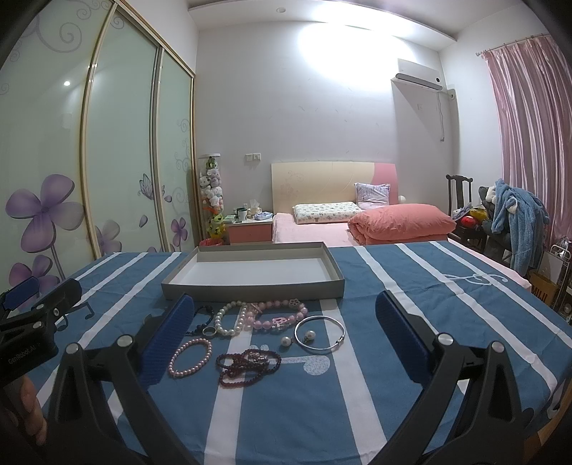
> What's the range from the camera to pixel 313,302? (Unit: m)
about 0.35 m
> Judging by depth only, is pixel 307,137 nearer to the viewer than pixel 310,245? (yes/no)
no
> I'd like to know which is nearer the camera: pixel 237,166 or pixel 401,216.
pixel 401,216
